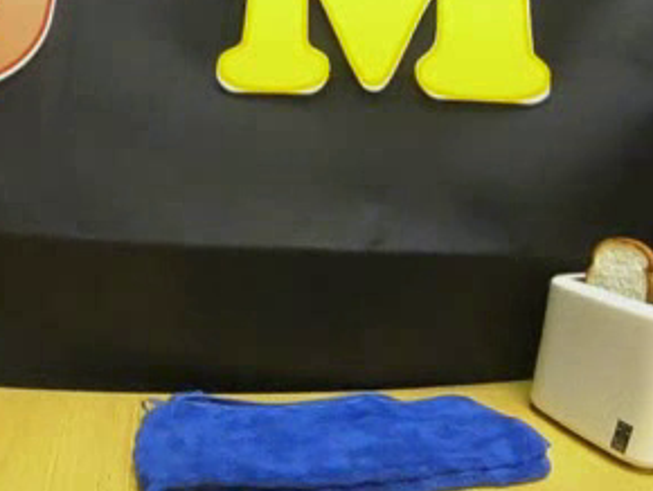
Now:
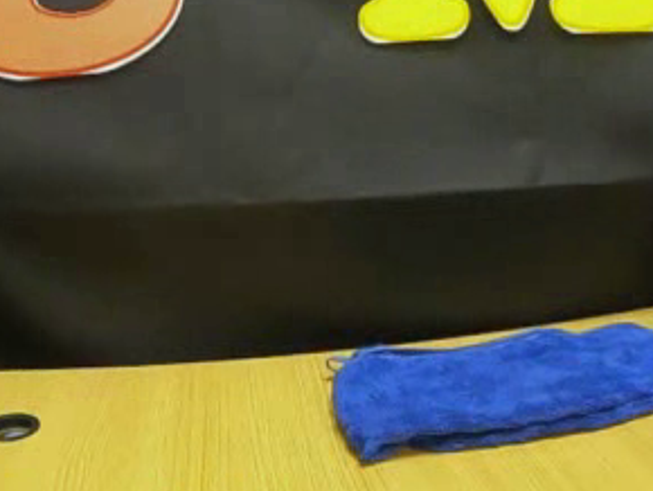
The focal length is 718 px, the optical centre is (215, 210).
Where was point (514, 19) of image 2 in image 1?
[375, 79]
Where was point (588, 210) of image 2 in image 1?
[428, 280]
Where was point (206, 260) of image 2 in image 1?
[33, 288]
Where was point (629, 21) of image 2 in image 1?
[496, 91]
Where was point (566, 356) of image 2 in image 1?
[383, 424]
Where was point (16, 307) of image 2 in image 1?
out of view
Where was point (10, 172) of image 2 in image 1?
out of view
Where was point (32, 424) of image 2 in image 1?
out of view
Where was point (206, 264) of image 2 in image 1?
[33, 292]
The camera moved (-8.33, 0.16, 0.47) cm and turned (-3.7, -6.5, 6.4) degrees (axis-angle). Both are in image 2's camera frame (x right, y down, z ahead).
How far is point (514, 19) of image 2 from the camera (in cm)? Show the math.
In image 1: (375, 79)
Lens distortion: too large to triangulate
Estimated depth ~ 64.0 cm
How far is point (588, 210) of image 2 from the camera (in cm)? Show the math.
In image 1: (428, 280)
Lens distortion: too large to triangulate
Estimated depth ~ 66.2 cm
